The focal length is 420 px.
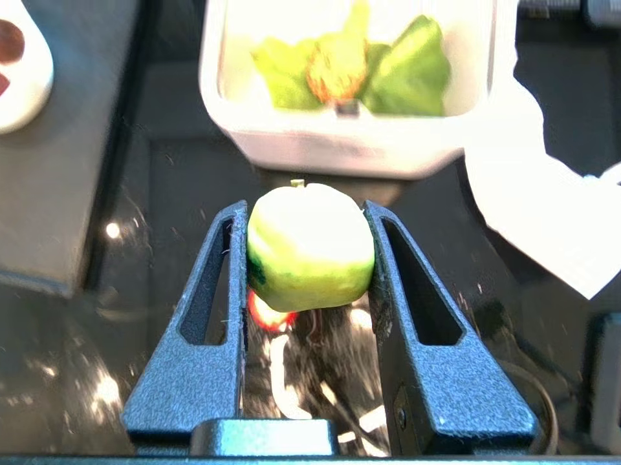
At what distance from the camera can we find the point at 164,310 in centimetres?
31.9

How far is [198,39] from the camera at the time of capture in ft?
1.121

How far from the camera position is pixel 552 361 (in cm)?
31.4

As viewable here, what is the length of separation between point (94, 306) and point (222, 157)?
0.157 metres

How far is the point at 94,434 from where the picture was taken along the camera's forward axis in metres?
0.308

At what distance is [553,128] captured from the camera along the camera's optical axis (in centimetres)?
33.1

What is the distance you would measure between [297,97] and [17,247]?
253 mm

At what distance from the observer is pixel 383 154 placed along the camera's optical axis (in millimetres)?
260

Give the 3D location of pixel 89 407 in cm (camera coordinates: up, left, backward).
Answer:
(-13.7, 17.2, -31.0)

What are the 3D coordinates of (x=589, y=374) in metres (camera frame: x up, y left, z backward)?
(-0.100, -0.195, -0.312)

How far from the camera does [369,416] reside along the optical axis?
31.2cm

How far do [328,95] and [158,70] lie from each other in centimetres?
14.9

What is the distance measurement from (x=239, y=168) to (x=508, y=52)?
0.643 ft

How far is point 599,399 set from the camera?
0.975ft

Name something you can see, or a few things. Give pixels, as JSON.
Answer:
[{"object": "green apple", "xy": [310, 249]}]
